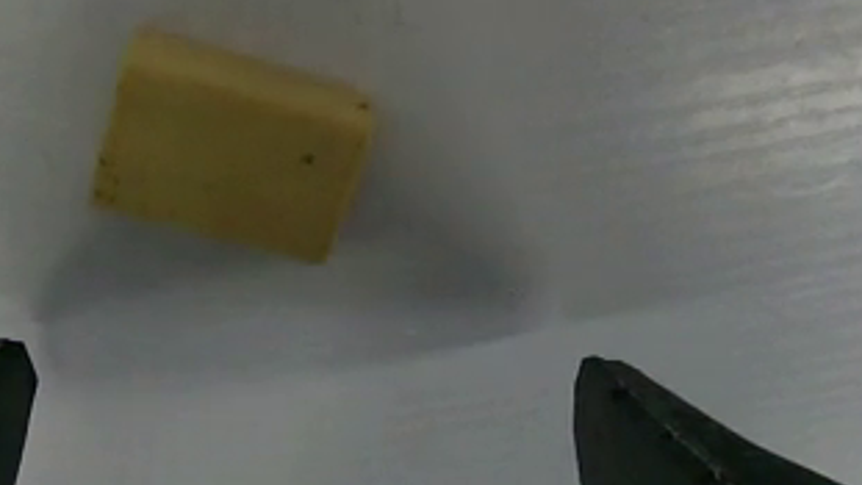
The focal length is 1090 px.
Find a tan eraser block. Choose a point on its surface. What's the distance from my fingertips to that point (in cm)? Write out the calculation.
Where the fingertips would meet: at (293, 376), depth ≈ 14.9 cm
Tan eraser block: at (236, 148), depth ≈ 13.5 cm
Ahead = object depth − fingertip depth = 13.5 − 14.9 = -1.4 cm
Right of the fingertips ≈ -0.6 cm
Down from the fingertips ≈ -3.0 cm
Straight-line distance = √(ahead² + right² + down²) = √((-1.4)² + (-0.6)² + (-3.0)²) = 3.4 cm
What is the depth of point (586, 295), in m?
0.16
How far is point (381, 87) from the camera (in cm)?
14.5
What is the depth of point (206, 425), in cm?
16.9
